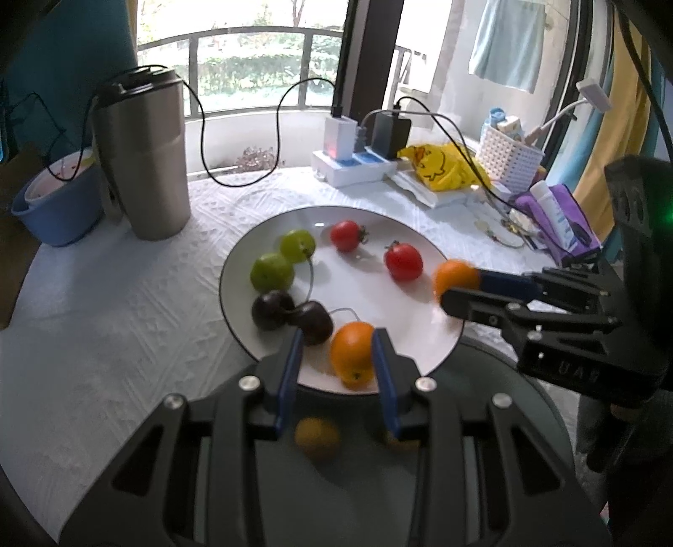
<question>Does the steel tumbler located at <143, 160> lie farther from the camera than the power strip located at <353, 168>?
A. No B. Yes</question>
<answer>A</answer>
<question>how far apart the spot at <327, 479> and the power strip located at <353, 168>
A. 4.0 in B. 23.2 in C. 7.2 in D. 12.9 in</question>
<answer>D</answer>
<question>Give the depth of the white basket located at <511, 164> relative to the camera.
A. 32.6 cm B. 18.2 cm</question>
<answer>A</answer>
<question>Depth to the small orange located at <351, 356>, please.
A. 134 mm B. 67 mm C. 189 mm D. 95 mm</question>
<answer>A</answer>
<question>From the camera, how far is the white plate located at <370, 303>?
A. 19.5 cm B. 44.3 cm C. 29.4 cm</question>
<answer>A</answer>
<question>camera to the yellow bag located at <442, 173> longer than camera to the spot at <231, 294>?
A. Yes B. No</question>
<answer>A</answer>
